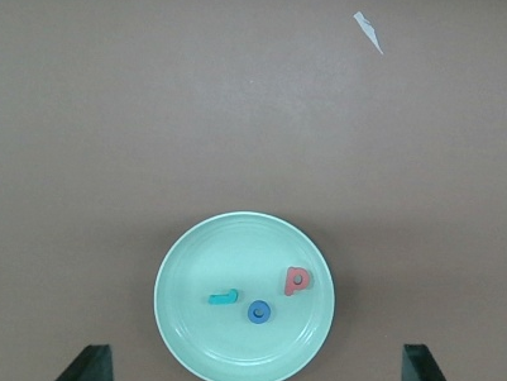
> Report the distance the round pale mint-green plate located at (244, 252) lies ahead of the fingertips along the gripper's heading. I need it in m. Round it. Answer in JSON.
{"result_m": 0.39}
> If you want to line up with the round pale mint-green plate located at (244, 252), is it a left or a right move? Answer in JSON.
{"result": "left"}
